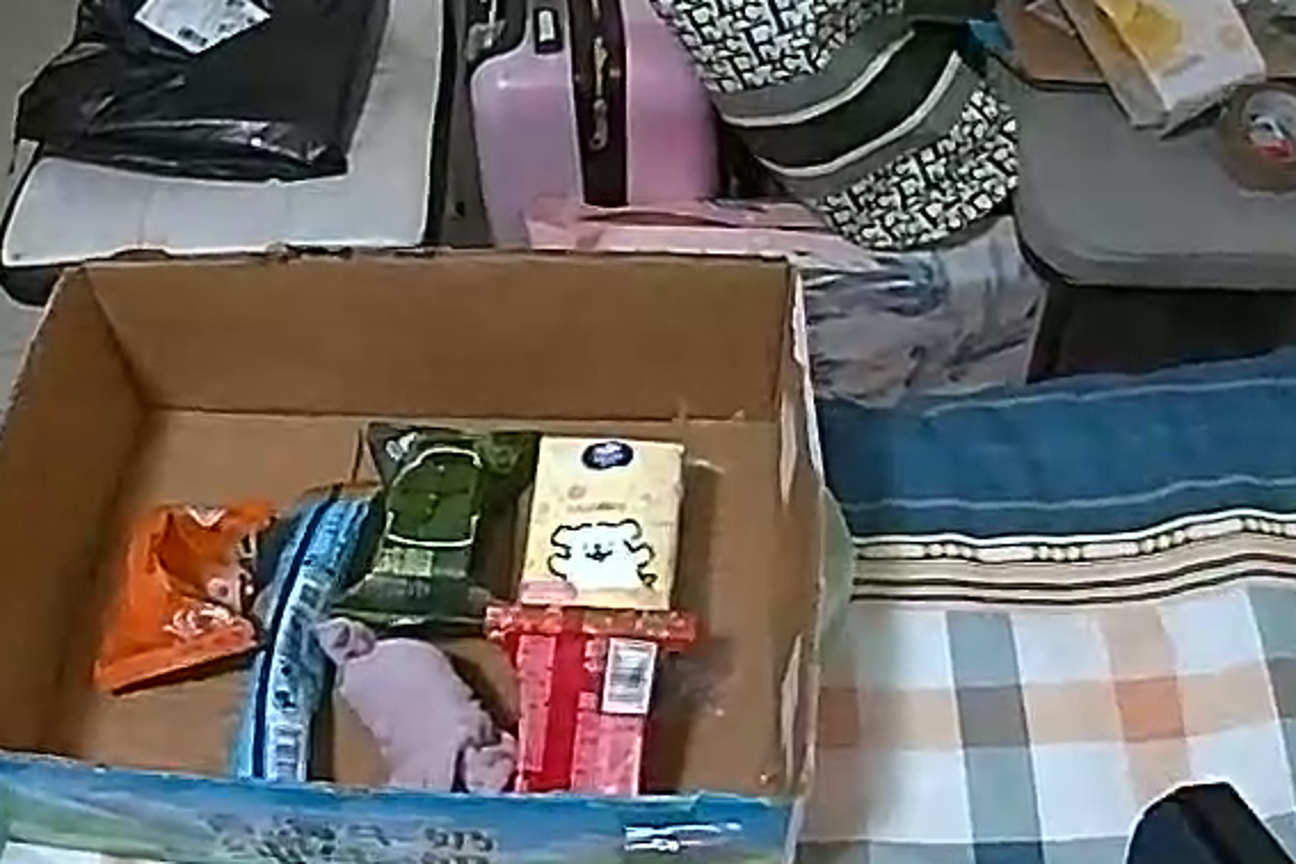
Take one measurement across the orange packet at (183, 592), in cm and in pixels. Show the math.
Actual size ≈ 7.4 cm
Edge pixels: (171, 678), (196, 508)
Size in pixels = √((196 - 171)² + (678 - 508)²) = 172 px
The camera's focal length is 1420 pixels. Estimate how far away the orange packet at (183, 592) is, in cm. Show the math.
Depth = focal length · actual size / size in pixels = 1420 · 7.4 / 172 = 61.1 cm
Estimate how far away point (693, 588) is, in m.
0.609
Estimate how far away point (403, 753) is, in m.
0.541
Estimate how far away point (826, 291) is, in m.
1.262
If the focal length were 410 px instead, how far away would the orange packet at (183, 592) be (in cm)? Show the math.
Depth = focal length · actual size / size in pixels = 410 · 7.4 / 172 = 17.6 cm
